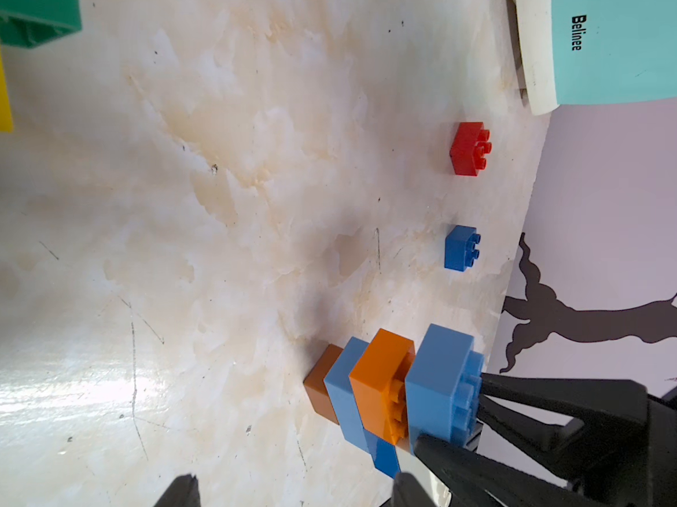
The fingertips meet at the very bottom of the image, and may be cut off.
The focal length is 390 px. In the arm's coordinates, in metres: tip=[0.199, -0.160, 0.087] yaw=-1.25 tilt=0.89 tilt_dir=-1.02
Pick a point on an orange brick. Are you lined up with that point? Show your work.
Orange brick: at (376, 376)
Going straight down, the gripper lands at: (134, 390)
Gap right in the picture ≈ 0.089 m
Gap up in the picture ≈ -0.015 m (measured in the arm's xy plane; from this camera angle, the point appears above the landing spot)
Picture right, in the arm's axes = (cos(yaw), sin(yaw)) = (cos(-1.25), sin(-1.25)) = (0.315, -0.949)
Picture up, in the arm's axes = (-sin(yaw), cos(yaw)) = (0.949, 0.315)
Move = gap right × picture right + gap up × picture up = 0.089 × (0.315, -0.949) + (-0.015) × (0.949, 0.315) = (0.014, -0.089) m
Target = tip + move = (0.199, -0.160) + (0.014, -0.089) = (0.213, -0.249) m
Length of the move = √(0.014² + (-0.089)²) = 0.090 m
Lined up (within 0.02 m)? 0.090 ≥ 0.02, so no
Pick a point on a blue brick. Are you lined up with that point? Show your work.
Blue brick: at (445, 374)
Going straight down, the gripper lands at: (134, 390)
Gap right in the picture ≈ 0.089 m
Gap up in the picture ≈ -0.003 m
Picture right, in the arm's axes = (cos(yaw), sin(yaw)) = (cos(-1.25), sin(-1.25)) = (0.315, -0.949)
Picture up, in the arm's axes = (-sin(yaw), cos(yaw)) = (0.949, 0.315)
Move = gap right × picture right + gap up × picture up = 0.089 × (0.315, -0.949) + (-0.003) × (0.949, 0.315) = (0.025, -0.085) m
Target = tip + move = (0.199, -0.160) + (0.025, -0.085) = (0.224, -0.245) m
Length of the move = √(0.025² + (-0.085)²) = 0.089 m
Lined up (within 0.02 m)? 0.089 ≥ 0.02, so no
